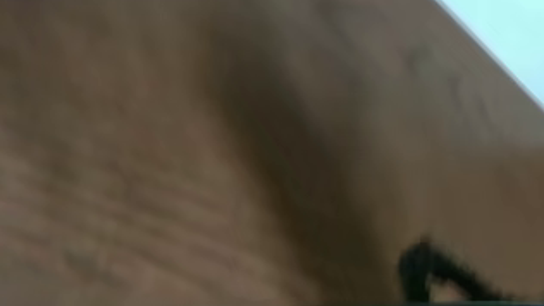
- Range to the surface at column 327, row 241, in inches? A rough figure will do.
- 18 in
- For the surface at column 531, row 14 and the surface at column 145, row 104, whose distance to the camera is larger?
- the surface at column 531, row 14
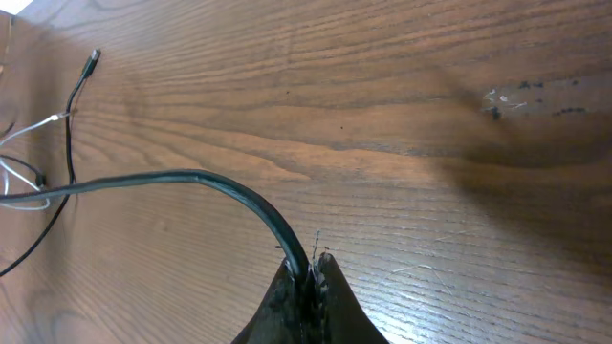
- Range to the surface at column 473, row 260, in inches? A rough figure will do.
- 6 in
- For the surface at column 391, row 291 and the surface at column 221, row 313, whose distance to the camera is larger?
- the surface at column 221, row 313
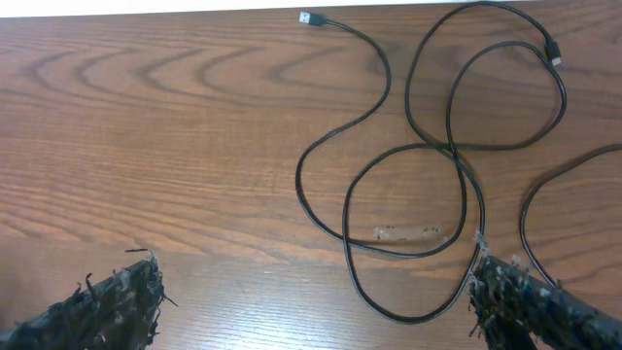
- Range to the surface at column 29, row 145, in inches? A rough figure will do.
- 18 in
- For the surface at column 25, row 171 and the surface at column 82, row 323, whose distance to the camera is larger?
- the surface at column 25, row 171
